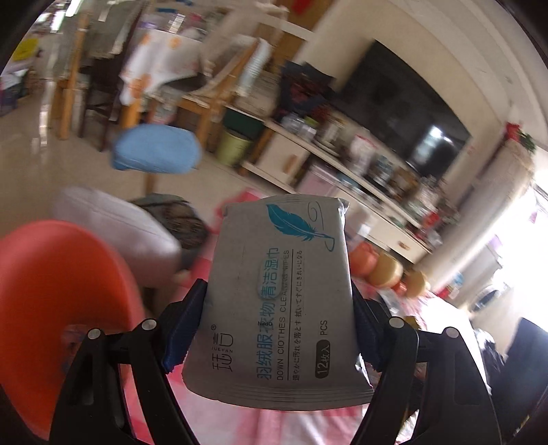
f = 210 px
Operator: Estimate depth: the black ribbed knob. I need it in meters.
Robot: black ribbed knob not found
Operator: Find the blue stool. Give the pixel, then the depth in meters.
Robot: 156,149, 0.46 m
